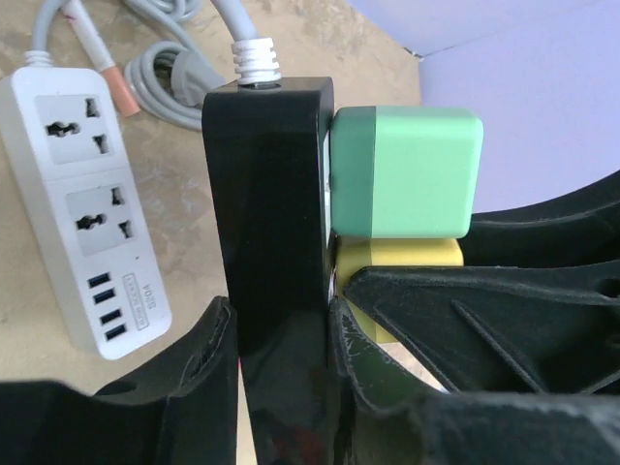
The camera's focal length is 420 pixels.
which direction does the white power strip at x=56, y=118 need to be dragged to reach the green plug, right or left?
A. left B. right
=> B
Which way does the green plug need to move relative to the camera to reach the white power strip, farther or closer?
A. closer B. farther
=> B
